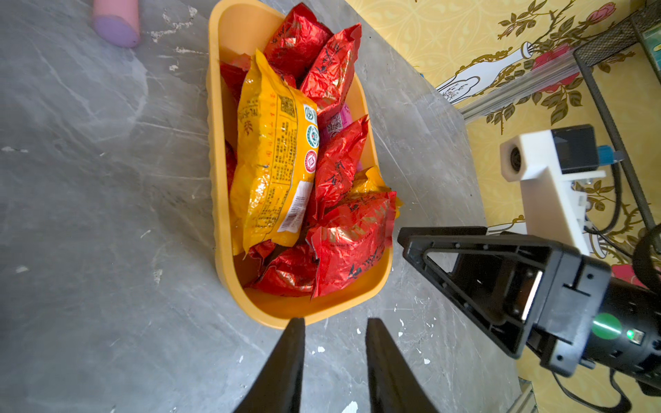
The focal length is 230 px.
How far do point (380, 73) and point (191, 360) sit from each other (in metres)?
0.486

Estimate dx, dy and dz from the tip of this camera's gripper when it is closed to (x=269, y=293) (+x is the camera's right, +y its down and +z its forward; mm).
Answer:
(-47, 15, 79)

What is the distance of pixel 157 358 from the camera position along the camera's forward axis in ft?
0.499

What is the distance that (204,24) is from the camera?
23.0 cm

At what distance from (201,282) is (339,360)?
0.524ft

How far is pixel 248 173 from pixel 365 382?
0.253m

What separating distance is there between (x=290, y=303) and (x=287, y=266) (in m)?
0.026

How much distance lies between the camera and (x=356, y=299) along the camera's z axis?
7.35 inches

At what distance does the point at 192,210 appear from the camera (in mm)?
185

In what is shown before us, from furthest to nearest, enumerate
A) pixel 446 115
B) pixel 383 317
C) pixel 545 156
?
pixel 446 115, pixel 383 317, pixel 545 156

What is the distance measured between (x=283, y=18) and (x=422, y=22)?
442 mm

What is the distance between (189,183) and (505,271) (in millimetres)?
238

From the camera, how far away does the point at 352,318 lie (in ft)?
0.868

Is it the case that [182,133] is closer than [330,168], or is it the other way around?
[330,168]

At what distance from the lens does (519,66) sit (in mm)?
640

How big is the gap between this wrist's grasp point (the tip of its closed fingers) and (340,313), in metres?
0.174

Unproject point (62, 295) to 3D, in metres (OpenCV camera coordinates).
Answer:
(-0.156, 0.052, 0.133)

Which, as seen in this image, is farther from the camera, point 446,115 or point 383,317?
point 446,115

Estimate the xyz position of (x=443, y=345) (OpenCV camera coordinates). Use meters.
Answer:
(0.182, 0.220, 0.373)

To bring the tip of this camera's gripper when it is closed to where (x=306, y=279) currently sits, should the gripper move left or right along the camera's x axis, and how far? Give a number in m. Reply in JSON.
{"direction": "left", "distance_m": 0.020}

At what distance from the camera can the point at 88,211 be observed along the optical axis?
0.484 ft

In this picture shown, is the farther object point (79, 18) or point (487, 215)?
point (487, 215)

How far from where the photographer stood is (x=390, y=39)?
1.769 feet

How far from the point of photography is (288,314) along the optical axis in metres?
0.155

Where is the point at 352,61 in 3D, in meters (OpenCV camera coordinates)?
(0.019, -0.119, 0.209)

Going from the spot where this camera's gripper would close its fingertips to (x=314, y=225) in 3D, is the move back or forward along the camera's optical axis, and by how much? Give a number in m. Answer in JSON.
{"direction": "forward", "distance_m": 0.068}

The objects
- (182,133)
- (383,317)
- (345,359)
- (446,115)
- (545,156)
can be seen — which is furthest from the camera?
(446,115)
